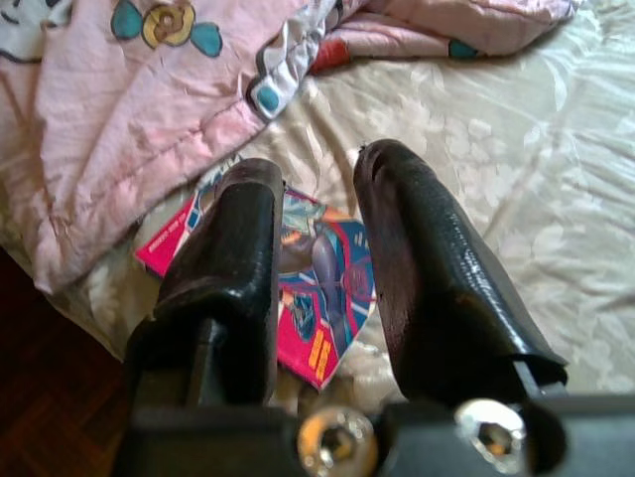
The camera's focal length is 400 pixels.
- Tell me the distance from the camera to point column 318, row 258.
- The camera sees point column 318, row 258 at a depth of 376 millimetres.
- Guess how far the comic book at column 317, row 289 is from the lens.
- In this image, the depth of the comic book at column 317, row 289 is roughly 359 millimetres.
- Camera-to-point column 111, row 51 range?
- The camera sees point column 111, row 51 at a depth of 479 millimetres.
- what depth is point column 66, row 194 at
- Point column 66, row 194 is at a depth of 411 millimetres.
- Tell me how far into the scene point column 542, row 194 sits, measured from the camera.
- The camera's distance to point column 542, row 194 comes out to 442 millimetres.
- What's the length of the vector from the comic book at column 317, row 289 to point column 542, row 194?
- As the crow flies, the comic book at column 317, row 289 to point column 542, row 194 is 283 millimetres.
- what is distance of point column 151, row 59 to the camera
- The estimated depth of point column 151, row 59 from the camera is 475 millimetres.
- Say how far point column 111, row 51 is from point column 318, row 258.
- The straight-line distance between point column 111, row 51 and point column 318, row 258 is 369 millimetres.
